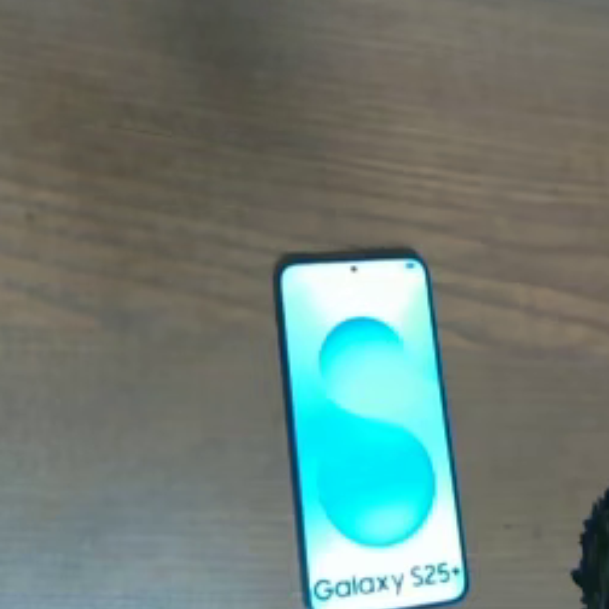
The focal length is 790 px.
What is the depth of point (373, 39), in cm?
41.0
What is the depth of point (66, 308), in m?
0.343
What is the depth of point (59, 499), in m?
0.325
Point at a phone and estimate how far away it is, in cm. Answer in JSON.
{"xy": [375, 482], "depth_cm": 34.9}
